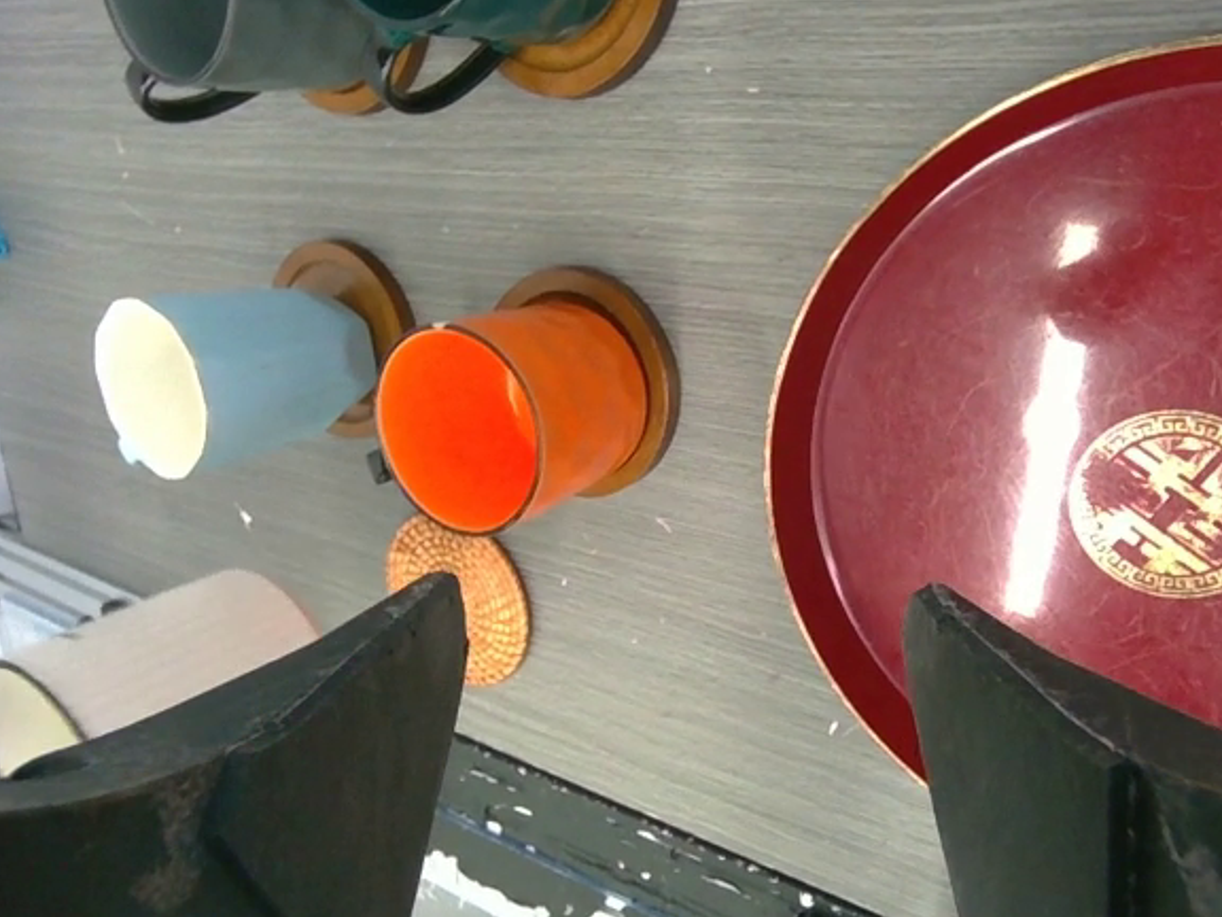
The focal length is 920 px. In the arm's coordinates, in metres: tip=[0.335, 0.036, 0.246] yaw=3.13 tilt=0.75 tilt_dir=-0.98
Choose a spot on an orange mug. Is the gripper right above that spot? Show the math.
Orange mug: pixel (529, 387)
Spot straight below the gripper: (983, 381)
Error right in the picture ≈ -0.147 m
Error up in the picture ≈ -0.001 m
Picture right, in the arm's axes = (cos(yaw), sin(yaw)) = (cos(3.13), sin(3.13)) = (-1.000, 0.012)
Picture up, in the arm's axes = (-sin(yaw), cos(yaw)) = (-0.012, -1.000)
Move = error right × picture right + error up × picture up = -0.147 × (-1.000, 0.012) + (-0.001) × (-0.012, -1.000) = (0.147, -0.001) m
New position = tip + move = (0.335, 0.036) + (0.147, -0.001) = (0.482, 0.035) m
Distance to move = √(0.147² + (-0.001)²) = 0.147 m
Lined up (within 0.02 m)? 0.147 ≥ 0.02, so no
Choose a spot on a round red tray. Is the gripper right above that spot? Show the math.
Round red tray: pixel (1197, 381)
Spot straight below the gripper: (983, 381)
Error right in the picture ≈ 0.072 m
Error up in the picture ≈ 0.006 m
Picture right, in the arm's axes = (cos(yaw), sin(yaw)) = (cos(3.13), sin(3.13)) = (-1.000, 0.012)
Picture up, in the arm's axes = (-sin(yaw), cos(yaw)) = (-0.012, -1.000)
Move = error right × picture right + error up × picture up = 0.072 × (-1.000, 0.012) + 0.006 × (-0.012, -1.000) = (-0.072, -0.005) m
New position = tip + move = (0.335, 0.036) + (-0.072, -0.005) = (0.263, 0.031) m
Distance to move = √((-0.072)² + (-0.005)²) = 0.072 m
Lined up (within 0.02 m)? 0.072 ≥ 0.02, so no
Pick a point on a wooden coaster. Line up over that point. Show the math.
Wooden coaster: pixel (491, 572)
Spot straight below the gripper: (983, 381)
Error right in the picture ≈ -0.258 m
Error up in the picture ≈ -0.127 m
Picture right, in the arm's axes = (cos(yaw), sin(yaw)) = (cos(3.13), sin(3.13)) = (-1.000, 0.012)
Picture up, in the arm's axes = (-sin(yaw), cos(yaw)) = (-0.012, -1.000)
Move = error right × picture right + error up × picture up = -0.258 × (-1.000, 0.012) + (-0.127) × (-0.012, -1.000) = (0.260, 0.124) m
New position = tip + move = (0.335, 0.036) + (0.260, 0.124) = (0.595, 0.160) m
Distance to move = √(0.260² + 0.124²) = 0.288 m
Lined up before the move (within 0.02 m)? 0.288 ≥ 0.02, so no
